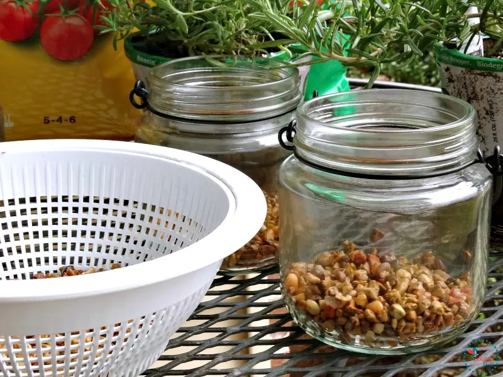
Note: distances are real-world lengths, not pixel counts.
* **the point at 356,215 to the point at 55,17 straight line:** 28 cm.
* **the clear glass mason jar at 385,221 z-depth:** 47 cm.
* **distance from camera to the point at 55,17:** 64 cm.
